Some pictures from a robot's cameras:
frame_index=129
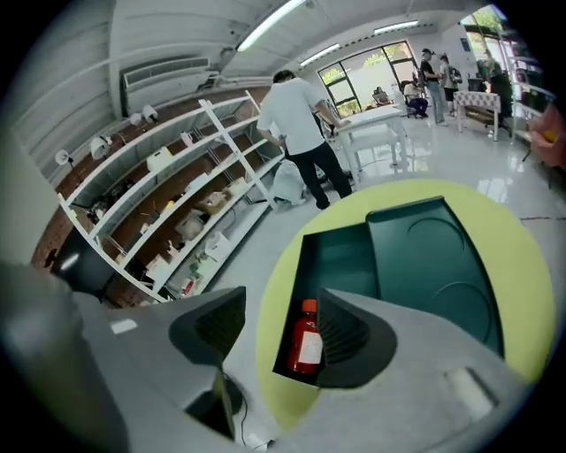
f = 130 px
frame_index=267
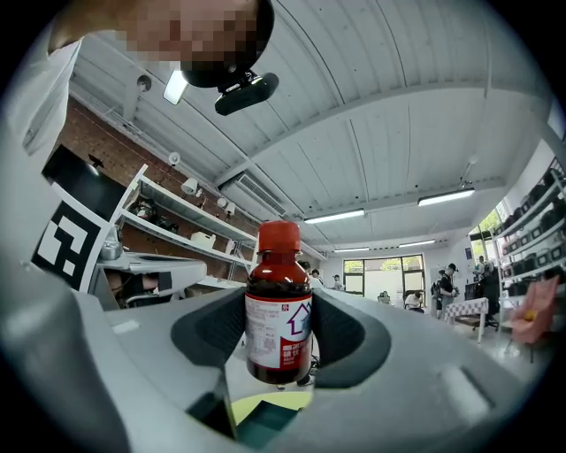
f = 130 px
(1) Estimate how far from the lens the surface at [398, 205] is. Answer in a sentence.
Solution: The surface at [398, 205] sits about 78.6 in away.
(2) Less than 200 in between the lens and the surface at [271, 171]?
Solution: yep
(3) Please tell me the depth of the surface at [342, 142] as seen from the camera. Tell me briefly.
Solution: Estimated at 57.6 in.
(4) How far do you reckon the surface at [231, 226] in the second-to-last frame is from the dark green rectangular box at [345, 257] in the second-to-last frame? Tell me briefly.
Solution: Roughly 82.3 in.
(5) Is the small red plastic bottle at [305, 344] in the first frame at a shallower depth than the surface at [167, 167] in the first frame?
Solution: yep
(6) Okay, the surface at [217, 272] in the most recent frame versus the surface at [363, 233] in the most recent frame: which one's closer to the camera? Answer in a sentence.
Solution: The surface at [217, 272] in the most recent frame is closer.
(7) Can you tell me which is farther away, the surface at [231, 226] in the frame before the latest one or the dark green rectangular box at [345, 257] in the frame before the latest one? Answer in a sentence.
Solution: My answer is the surface at [231, 226] in the frame before the latest one.
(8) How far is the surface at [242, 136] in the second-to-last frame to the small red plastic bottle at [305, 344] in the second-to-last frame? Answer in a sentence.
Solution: It comes to 118.1 in.
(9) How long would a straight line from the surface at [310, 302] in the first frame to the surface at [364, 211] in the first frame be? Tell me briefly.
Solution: 9.6 in
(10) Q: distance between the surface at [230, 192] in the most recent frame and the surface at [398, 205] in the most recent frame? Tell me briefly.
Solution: About 121.6 in, straight-line.
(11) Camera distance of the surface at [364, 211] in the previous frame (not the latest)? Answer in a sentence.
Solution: The surface at [364, 211] in the previous frame (not the latest) sits about 11.5 in away.
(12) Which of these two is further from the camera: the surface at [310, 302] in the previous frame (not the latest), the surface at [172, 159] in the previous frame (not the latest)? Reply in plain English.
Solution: The surface at [172, 159] in the previous frame (not the latest), by depth.
